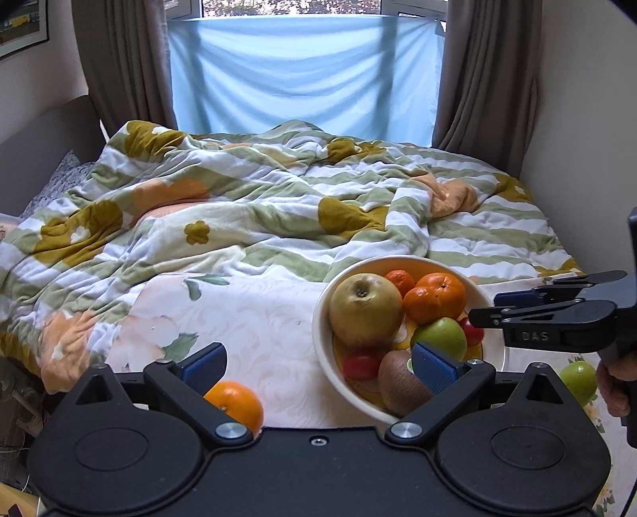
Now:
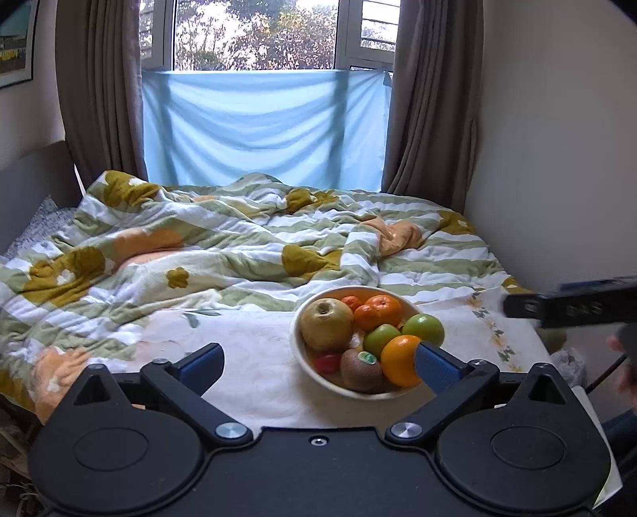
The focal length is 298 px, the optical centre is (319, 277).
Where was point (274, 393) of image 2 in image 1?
[286, 401]
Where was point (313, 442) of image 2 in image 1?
on the gripper
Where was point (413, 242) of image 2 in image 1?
[468, 205]
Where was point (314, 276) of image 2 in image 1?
[354, 235]
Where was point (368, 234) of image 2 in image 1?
[418, 191]
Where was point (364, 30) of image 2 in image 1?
out of view
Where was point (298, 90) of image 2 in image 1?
[341, 34]
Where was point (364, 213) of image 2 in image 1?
[413, 168]
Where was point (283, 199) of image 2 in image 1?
[323, 148]
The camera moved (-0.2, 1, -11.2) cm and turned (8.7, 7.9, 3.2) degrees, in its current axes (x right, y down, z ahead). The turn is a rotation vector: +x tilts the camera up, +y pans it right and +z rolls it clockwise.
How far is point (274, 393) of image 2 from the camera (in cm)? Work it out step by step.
Match in image 1: (286, 401)
Lens distortion: too large to triangulate
Estimated depth ~ 33.6 cm
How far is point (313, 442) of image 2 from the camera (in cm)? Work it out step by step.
Match in image 1: it moves with the camera, so can't triangulate
Estimated depth ~ 6.0 cm
